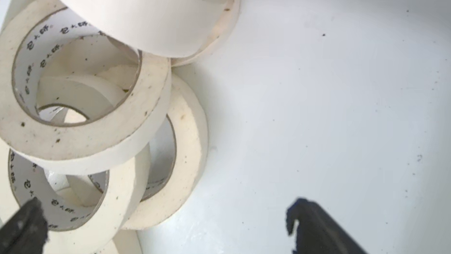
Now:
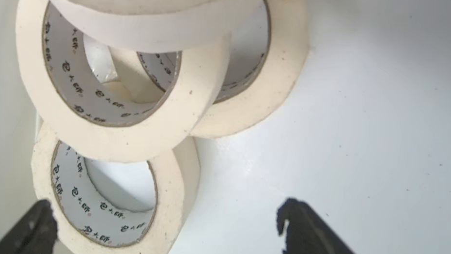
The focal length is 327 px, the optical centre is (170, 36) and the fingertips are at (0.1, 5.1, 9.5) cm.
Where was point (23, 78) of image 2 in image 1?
out of view
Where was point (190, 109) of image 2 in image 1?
[117, 210]
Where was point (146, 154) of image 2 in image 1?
[89, 249]
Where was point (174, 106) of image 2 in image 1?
[106, 210]
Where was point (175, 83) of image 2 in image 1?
[106, 191]
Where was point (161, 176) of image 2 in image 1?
out of view
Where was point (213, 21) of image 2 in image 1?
[119, 154]
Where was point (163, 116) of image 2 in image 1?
[99, 218]
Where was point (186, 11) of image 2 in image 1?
[98, 153]
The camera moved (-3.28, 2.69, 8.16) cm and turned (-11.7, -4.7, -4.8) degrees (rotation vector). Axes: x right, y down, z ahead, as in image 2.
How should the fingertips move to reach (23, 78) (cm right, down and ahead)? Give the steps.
Match in image 1: out of view, so can't triangulate
Depth by eye ≈ 18.9 cm
Right of the camera = (x − centre x) × depth / focal length = (23 − 170) × 18.9 / 327 = -8.5 cm
Down from the camera = (y − centre y) × depth / focal length = (78 − 36) × 18.9 / 327 = 2.4 cm
From the fingertips = (right, down, depth) − fingertips = (-8.5, 2.4, 18.9) − (0.1, 5.1, 9.5) = (-8.6, -2.7, 9.4) cm
Would the fingertips close on that exact spot? no
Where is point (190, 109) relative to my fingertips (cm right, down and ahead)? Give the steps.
Match in image 1: (117, 210)
Lens distortion: small
With the camera's turn undone = (117, 210) rotated by (11.7, 4.7, 4.8) degrees = (137, 127)
Shift in x = 137 − 190 = -53 px
Pixels from centre = 137 − 170 = -33 px
Depth = (focal length × move right − pixels from centre × move ahead) / shift = (327 × (-3.28) − (-33) × 8.16) / (-53) = (-1072.56 − (-269.28)) / (-53) = -803.28 / (-53) = 15.2 cm
Right of the camera ≈ 0.9 cm
Down from the camera ≈ 3.1 cm
From the fingertips = (right, down, depth) − fingertips = (0.9, 3.1, 15.2) − (0.1, 5.1, 9.5) = (0.8, -2.0, 5.7) cm
Would the fingertips close on that exact spot? no
